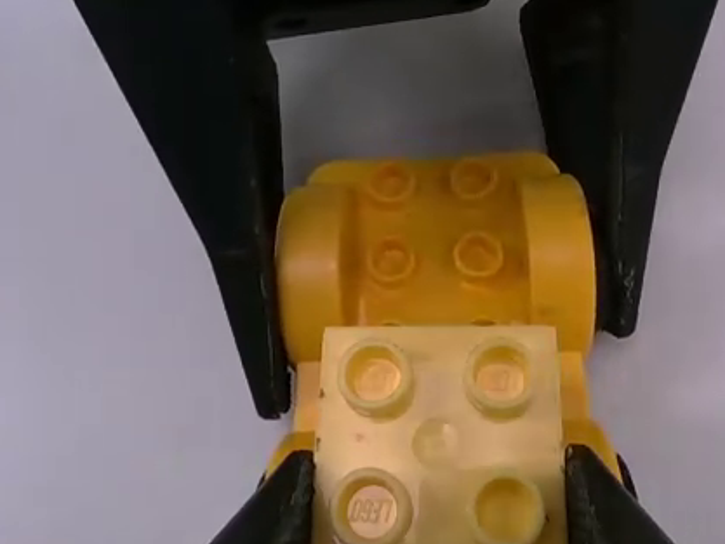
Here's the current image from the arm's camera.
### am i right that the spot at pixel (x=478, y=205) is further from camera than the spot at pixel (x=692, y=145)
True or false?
False.

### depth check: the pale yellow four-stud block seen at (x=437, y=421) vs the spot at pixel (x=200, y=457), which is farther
spot at pixel (x=200, y=457)

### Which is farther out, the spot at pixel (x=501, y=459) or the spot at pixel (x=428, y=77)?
spot at pixel (x=428, y=77)

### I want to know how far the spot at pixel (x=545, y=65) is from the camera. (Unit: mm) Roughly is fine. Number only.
140

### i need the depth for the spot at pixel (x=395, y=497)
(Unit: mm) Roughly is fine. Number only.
86

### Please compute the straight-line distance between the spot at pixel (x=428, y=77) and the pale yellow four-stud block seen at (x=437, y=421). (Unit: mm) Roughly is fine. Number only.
103

